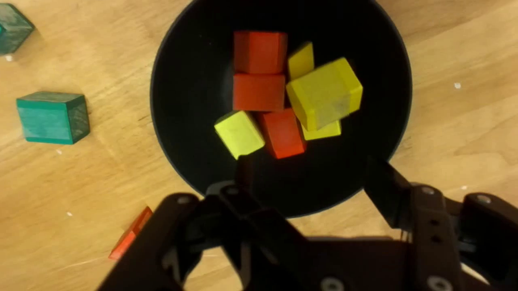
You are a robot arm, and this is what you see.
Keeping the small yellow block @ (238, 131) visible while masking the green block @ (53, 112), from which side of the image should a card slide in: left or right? left
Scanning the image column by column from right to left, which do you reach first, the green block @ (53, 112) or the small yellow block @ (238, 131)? the small yellow block
